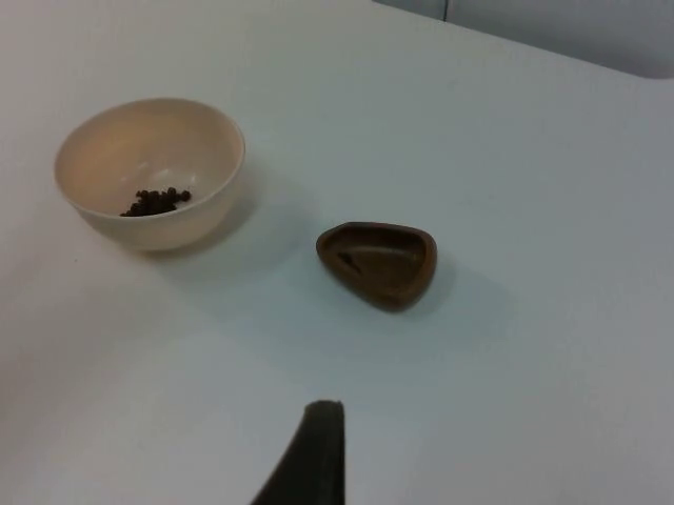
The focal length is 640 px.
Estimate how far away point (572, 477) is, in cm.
39.4
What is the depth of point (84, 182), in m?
0.521
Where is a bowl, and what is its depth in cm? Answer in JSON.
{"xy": [158, 144], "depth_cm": 56.3}
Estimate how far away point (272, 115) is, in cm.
64.6
